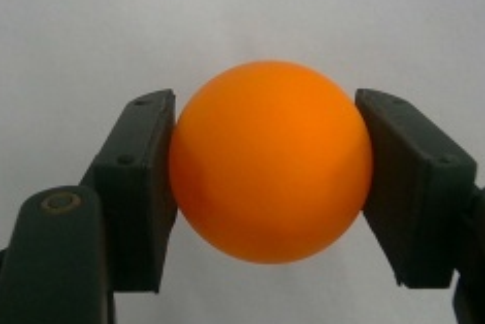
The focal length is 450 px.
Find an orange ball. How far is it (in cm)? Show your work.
Location: (271, 155)
Edge pixels: (270, 62), (270, 263)
Size in the image = 263 - 62 = 201 px
Real size: about 4.2 cm
Distance = focal length * real size / size in the image = 450 * 4.2 / 201 = 9.4 cm
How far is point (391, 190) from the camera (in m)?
0.087
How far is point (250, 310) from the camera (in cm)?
15.4
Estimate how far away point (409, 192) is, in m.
0.079
